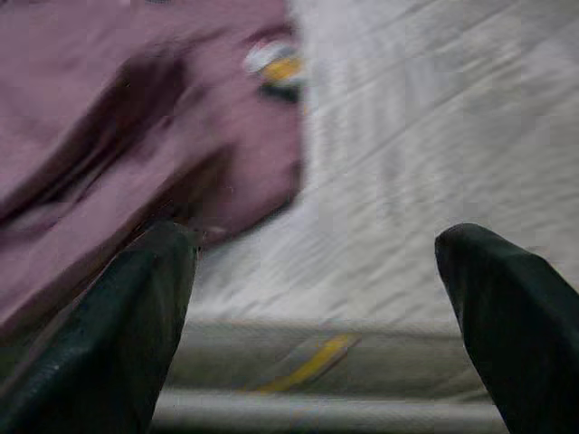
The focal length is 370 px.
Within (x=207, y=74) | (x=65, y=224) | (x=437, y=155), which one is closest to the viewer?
(x=65, y=224)

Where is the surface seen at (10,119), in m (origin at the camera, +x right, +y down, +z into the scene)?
(-0.279, -0.094, 0.365)

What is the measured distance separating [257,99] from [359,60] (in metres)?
0.185

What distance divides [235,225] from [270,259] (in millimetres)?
38

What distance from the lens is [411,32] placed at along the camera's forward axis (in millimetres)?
562

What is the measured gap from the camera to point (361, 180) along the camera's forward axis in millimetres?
351

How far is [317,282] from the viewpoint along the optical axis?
278mm

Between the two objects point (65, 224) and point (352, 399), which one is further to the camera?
point (352, 399)

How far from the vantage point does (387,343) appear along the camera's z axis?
251mm

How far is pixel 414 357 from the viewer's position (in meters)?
0.250

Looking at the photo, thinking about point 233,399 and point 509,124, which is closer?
point 233,399

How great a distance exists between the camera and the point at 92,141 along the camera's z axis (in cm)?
26.9

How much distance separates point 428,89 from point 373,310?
314 millimetres

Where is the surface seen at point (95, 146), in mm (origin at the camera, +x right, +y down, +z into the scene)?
(-146, -50, 273)

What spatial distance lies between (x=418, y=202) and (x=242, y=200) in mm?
158

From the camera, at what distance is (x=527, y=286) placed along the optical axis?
0.066 metres

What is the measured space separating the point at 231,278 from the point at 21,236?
0.141 metres

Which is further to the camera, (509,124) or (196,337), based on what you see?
(509,124)

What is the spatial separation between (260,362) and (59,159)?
0.645 feet

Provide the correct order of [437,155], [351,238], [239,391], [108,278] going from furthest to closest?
[437,155], [351,238], [239,391], [108,278]

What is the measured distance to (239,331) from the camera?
0.255m

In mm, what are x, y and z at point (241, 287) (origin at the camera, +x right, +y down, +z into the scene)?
(-37, 55, 275)

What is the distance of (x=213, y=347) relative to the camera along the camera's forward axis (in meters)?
0.251
